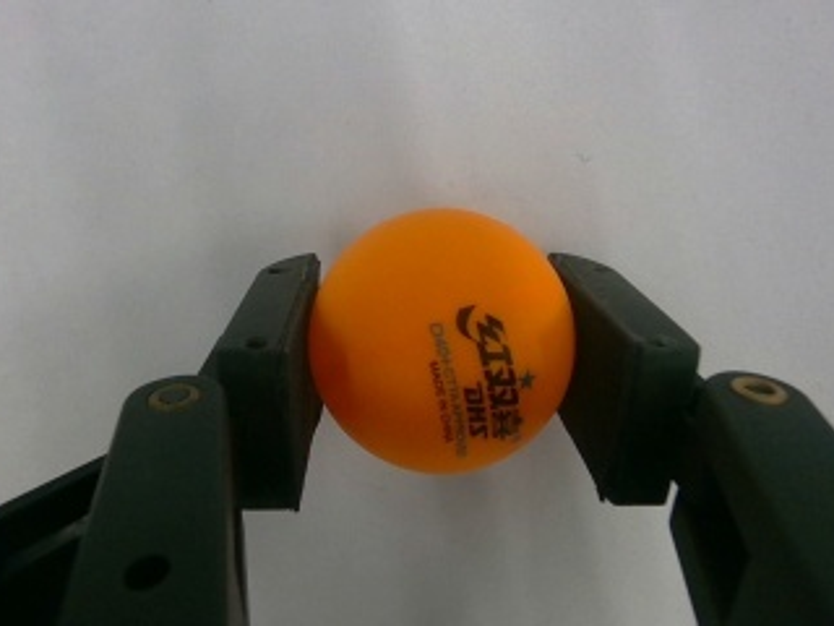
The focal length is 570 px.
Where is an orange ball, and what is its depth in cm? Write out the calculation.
Location: (441, 324)
Edge pixels: (441, 209), (441, 470)
Size in the image = 470 - 209 = 261 px
Real size: about 3.8 cm
Distance = focal length * real size / size in the image = 570 * 3.8 / 261 = 8.3 cm
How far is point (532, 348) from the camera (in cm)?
7.6
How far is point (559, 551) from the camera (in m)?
0.113
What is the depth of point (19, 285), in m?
0.112
